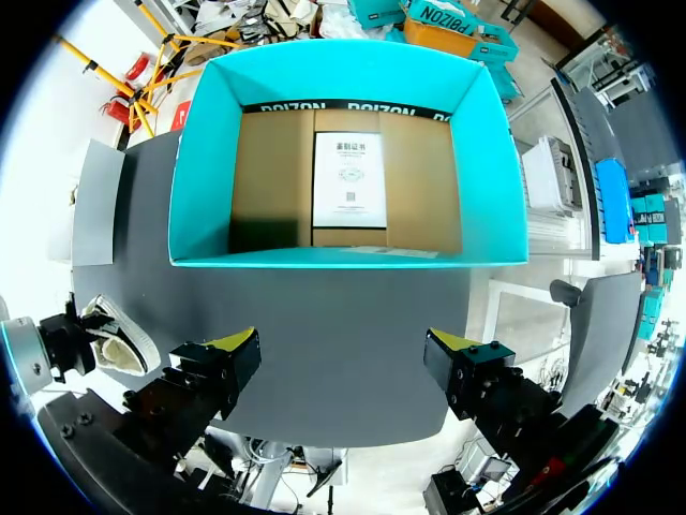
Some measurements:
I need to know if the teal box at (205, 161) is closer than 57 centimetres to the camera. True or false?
True.
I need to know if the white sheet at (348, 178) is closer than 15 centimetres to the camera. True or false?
False.
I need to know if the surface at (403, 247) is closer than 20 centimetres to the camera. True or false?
False.
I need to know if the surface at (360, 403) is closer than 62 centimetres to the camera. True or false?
True.
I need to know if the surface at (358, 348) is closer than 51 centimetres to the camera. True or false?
True.
